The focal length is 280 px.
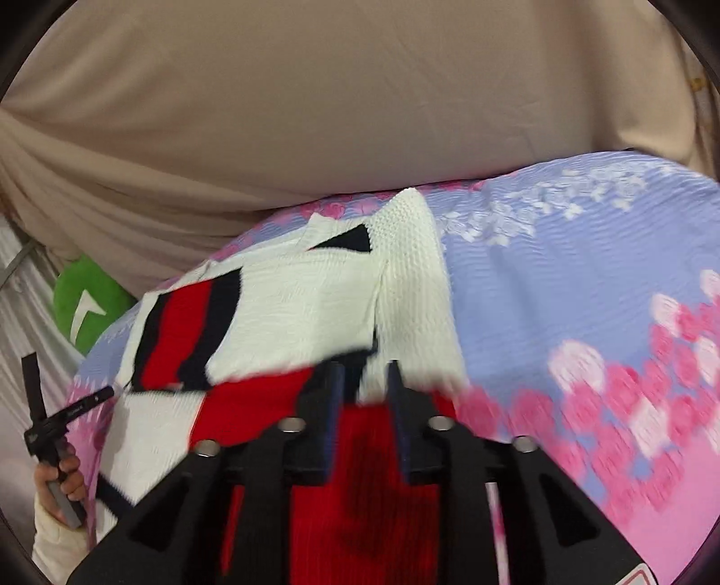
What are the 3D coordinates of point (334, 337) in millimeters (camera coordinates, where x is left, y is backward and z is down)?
(19, -194, 26)

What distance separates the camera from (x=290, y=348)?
0.20 meters

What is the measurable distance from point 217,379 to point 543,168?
0.38 metres

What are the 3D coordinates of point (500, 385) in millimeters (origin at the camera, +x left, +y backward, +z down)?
(-82, -144, 50)

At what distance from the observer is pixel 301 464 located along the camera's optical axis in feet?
0.23

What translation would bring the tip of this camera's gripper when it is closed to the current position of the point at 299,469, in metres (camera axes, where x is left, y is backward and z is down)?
(0.019, 0.062, 0.011)

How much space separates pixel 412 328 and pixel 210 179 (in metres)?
0.32

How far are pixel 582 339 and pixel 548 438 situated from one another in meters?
0.07

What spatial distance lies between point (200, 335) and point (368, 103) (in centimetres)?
28.8

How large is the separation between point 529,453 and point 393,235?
18.6cm

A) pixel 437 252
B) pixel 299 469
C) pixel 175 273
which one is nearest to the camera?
pixel 299 469

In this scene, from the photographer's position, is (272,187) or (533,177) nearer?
(533,177)

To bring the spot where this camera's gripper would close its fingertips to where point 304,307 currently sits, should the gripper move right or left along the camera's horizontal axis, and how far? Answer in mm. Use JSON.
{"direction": "left", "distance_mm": 47}

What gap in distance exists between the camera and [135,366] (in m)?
0.28

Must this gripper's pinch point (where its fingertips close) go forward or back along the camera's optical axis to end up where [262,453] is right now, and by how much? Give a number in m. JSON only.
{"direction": "back", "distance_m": 0.062}

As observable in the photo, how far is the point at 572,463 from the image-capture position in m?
0.10

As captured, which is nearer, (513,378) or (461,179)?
(513,378)

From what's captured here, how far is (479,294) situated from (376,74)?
221 millimetres

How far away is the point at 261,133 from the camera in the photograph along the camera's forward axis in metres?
0.25

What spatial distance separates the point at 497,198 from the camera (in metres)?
0.23

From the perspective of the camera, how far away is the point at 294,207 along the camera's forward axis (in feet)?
1.21

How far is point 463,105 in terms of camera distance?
0.709 feet

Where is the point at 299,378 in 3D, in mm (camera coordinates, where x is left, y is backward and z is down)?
(43, -183, 54)

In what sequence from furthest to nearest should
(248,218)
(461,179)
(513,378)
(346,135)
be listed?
(248,218) > (461,179) > (346,135) > (513,378)

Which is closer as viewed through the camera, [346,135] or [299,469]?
[299,469]

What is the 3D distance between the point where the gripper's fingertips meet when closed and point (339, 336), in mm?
67

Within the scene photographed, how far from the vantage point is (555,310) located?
0.15 m
